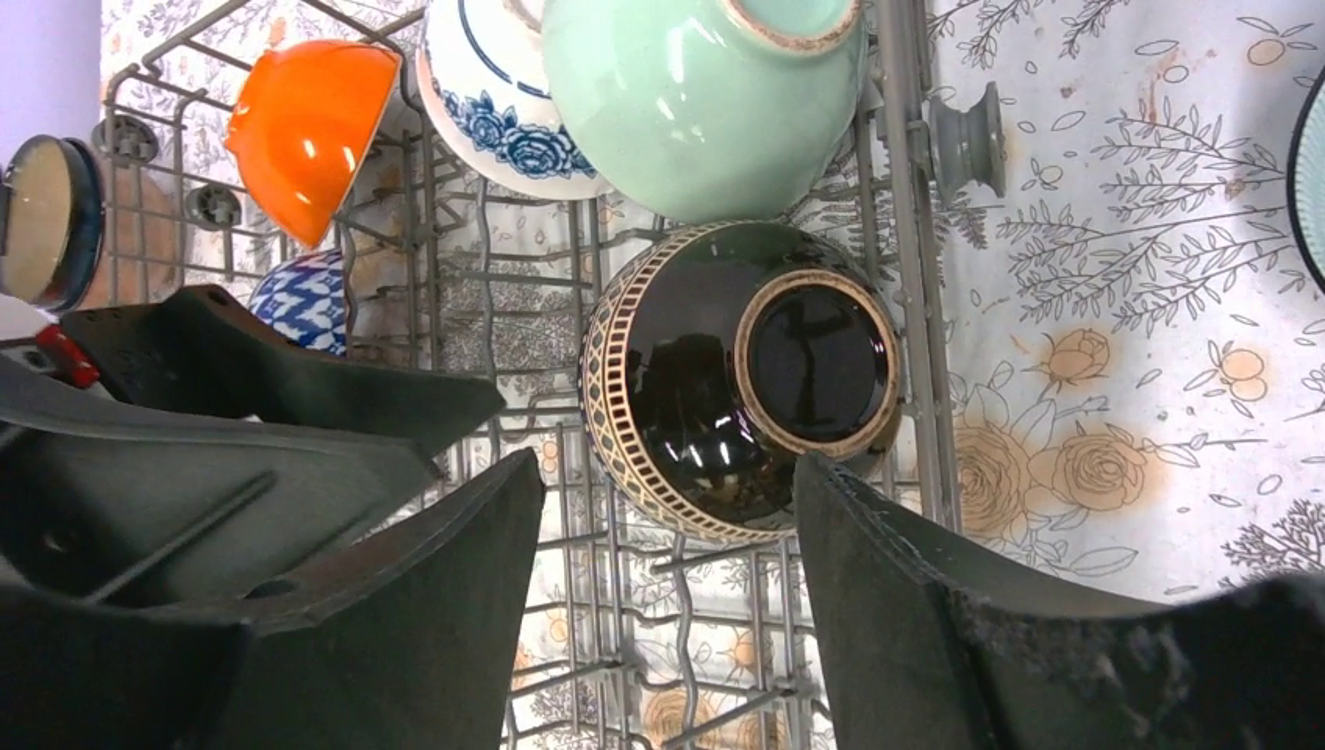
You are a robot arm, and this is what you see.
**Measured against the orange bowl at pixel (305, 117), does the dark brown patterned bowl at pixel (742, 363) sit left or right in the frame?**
right

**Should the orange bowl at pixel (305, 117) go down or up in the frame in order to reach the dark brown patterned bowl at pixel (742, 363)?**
down

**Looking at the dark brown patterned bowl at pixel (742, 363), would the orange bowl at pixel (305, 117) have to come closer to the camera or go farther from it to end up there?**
closer

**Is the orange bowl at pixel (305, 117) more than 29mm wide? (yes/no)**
yes

